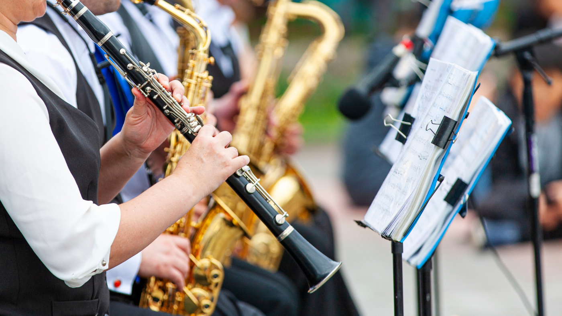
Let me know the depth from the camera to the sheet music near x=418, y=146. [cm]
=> 107.1 cm
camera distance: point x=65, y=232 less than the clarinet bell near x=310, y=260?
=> yes
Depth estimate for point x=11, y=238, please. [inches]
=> 39.1 in
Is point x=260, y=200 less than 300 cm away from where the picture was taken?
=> yes
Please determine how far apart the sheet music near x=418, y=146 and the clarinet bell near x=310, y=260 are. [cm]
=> 23.2 cm
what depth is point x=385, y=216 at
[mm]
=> 1085 mm
